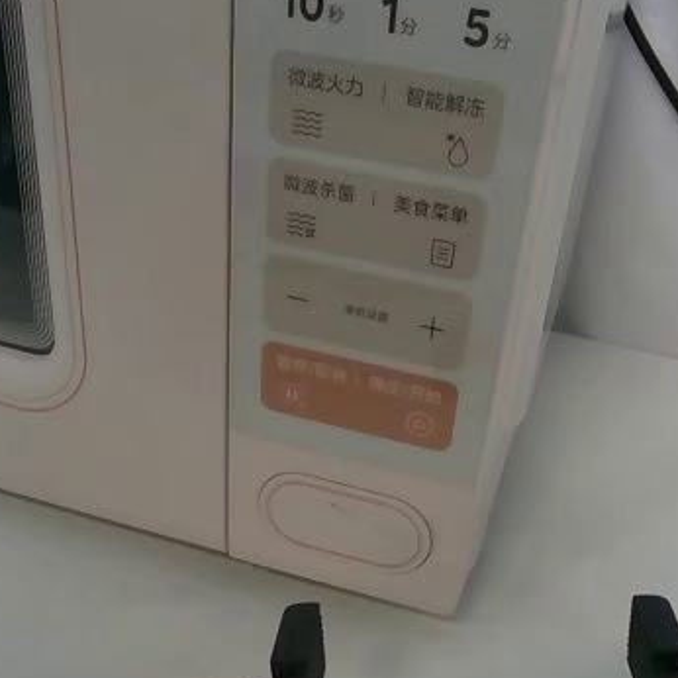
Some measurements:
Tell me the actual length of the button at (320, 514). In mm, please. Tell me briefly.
Around 56 mm, longest side.
